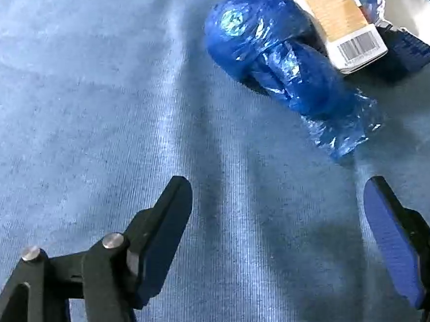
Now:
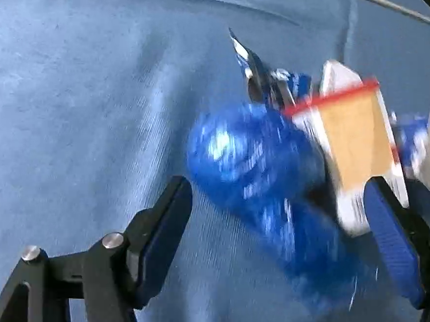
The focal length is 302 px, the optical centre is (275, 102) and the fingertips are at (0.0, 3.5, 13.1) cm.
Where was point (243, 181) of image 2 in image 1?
[250, 33]
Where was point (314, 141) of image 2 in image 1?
[299, 7]
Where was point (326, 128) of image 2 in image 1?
out of view
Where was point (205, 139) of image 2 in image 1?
[217, 16]
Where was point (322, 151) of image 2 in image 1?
[306, 13]
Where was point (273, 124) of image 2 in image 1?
out of view
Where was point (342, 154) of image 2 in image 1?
[322, 16]
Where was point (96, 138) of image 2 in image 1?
[129, 53]
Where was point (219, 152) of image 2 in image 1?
[228, 18]
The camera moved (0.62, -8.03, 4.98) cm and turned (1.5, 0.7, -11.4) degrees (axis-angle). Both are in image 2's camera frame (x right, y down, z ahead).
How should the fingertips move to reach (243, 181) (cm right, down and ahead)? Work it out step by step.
Match in image 1: (250, 33)
Lens distortion: small
With the camera's turn undone = (250, 33) rotated by (-1.5, -0.7, 11.4) degrees = (260, 37)
Parallax in y = 37 - 181 = -144 px
Pixels from centre = 37 - 102 = -65 px
Depth = (focal length * move down - pixels from centre * move ahead) / parallax = (302 * (-8.03) - (-65) * 4.98) / (-144) = (-2425.06 - (-323.7)) / (-144) = -2101.36 / (-144) = 14.6 cm
Right of the camera = (x - centre x) * depth / focal length = (243 - 275) * 14.6 / 302 = -1.5 cm
Down from the camera = (y - centre y) * depth / focal length = (181 - 102) * 14.6 / 302 = 3.8 cm
Offset = (right, down, depth) - fingertips = (-1.5, 3.8, 14.6) - (0.0, 3.5, 13.1) = (-1.5, 0.3, 1.5) cm
Between the fingers? maybe
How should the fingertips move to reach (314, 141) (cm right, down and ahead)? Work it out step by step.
Match in image 1: (299, 7)
Lens distortion: small
With the camera's turn undone = (299, 7) rotated by (-1.5, -0.7, 11.4) degrees = (313, 22)
Parallax in y = 22 - 141 = -119 px
Pixels from centre = 22 - 102 = -80 px
Depth = (focal length * move down - pixels from centre * move ahead) / parallax = (302 * (-8.03) - (-80) * 4.98) / (-119) = (-2425.06 - (-398.4)) / (-119) = -2026.66 / (-119) = 17.0 cm
Right of the camera = (x - centre x) * depth / focal length = (314 - 275) * 17.0 / 302 = 2.2 cm
Down from the camera = (y - centre y) * depth / focal length = (141 - 102) * 17.0 / 302 = 2.2 cm
Offset = (right, down, depth) - fingertips = (2.2, 2.2, 17.0) - (0.0, 3.5, 13.1) = (2.2, -1.3, 3.9) cm
Between the fingers? no
